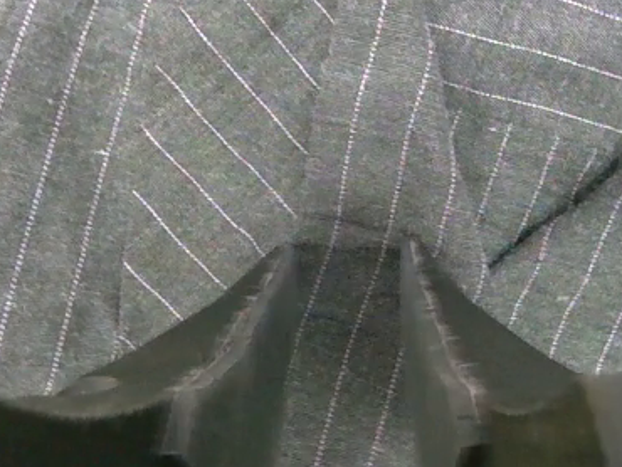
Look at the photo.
<question>What is the Euclidean distance between point (606, 167) and point (557, 54), in centimeters? No need to be exact. Tell me briefly.</question>
<answer>Going straight from point (606, 167) to point (557, 54) covers 3 cm.</answer>
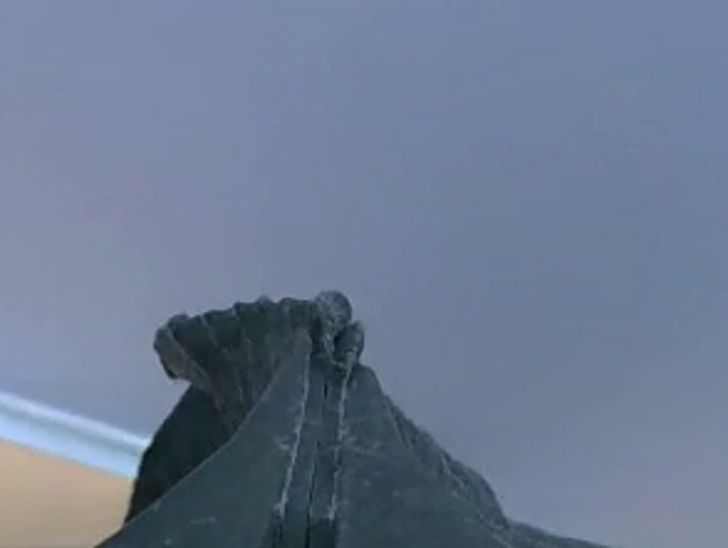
<question>What is the Euclidean distance between point (365, 18) and point (714, 278), in centimeters? No need to be exact. Tell me briefly.</question>
<answer>Going straight from point (365, 18) to point (714, 278) covers 26 cm.</answer>
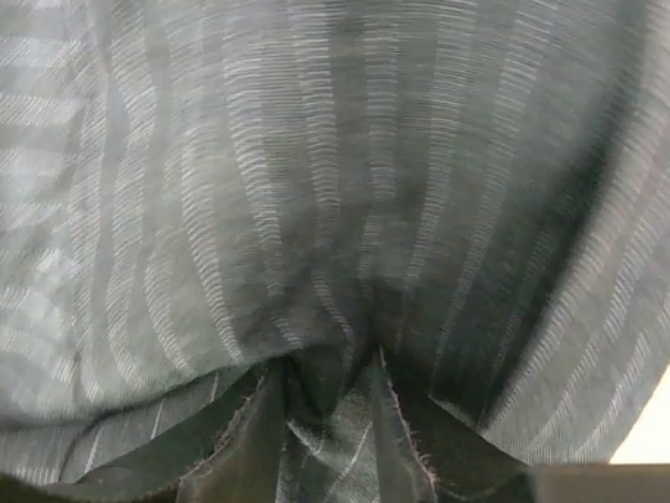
<question>What is the Euclidean distance between point (308, 343) and point (311, 273), in centimeters? No need to be exact. Tell me briefly.</question>
<answer>Going straight from point (308, 343) to point (311, 273) covers 2 cm.</answer>
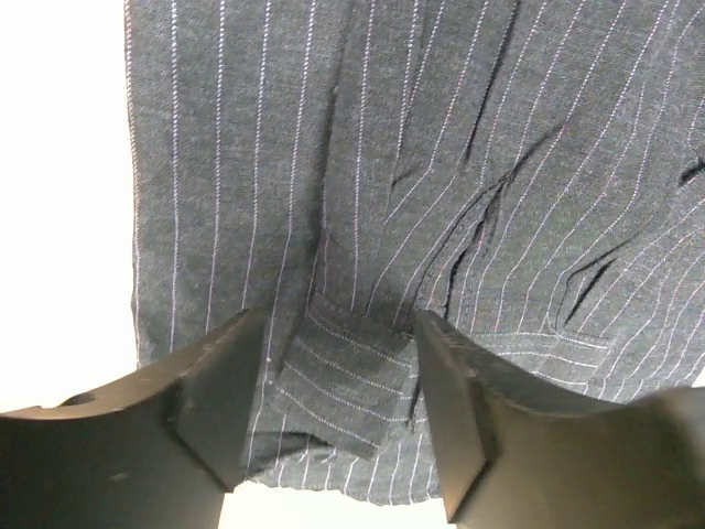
<question>What is the Euclidean distance between point (326, 22) and point (498, 418), in centimeters? No need to be exact. Tell me briefly.</question>
<answer>Going straight from point (326, 22) to point (498, 418) covers 11 cm.</answer>
